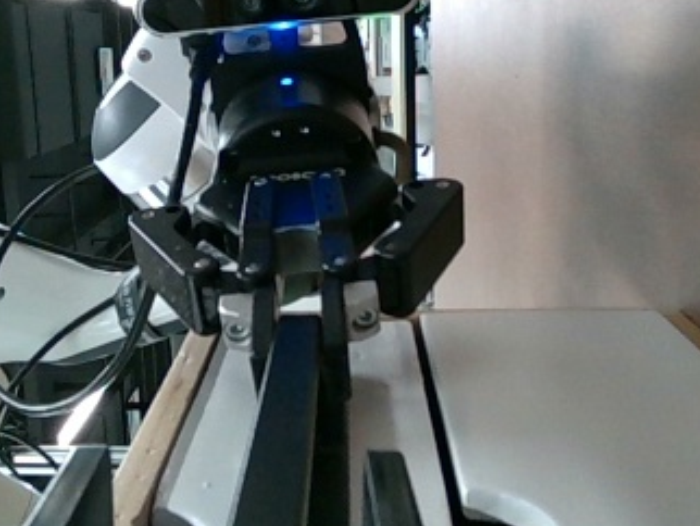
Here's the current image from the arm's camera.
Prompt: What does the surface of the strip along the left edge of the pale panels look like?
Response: It is light brown and looks like wood.

Prompt: Compute the depth of pixel (185, 285) in camera coordinates. Answer in a sentence.
Response: Its depth is about 28.9 centimeters.

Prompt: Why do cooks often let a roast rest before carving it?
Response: Resting helps the meat hold on to its juices when it is cut.

Prompt: How far do you reckon pixel (581, 337) is from the bar at (277, 490)? Tell me briefly.
Response: Straight line: 19.1 centimeters.

Prompt: Please estimate how far pixel (446, 55) lies from pixel (185, 285). Tell me briefly.
Response: roughly 94.4 centimeters

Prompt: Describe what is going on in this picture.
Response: A robot arm with a black two-fingered gripper faces the camera, with its fingers around or beside a long dark bar. Below it are pale grey panels with a wooden strip along the left side. Black cables and white arm parts show on the left, and a plain pale panel stands behind on the right.

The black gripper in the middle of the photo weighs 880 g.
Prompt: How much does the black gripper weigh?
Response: 880 g

Prompt: Distance of pixel (3, 311) relative to pixel (31, 320)? Tell me briefly.
Response: 2.0 centimeters

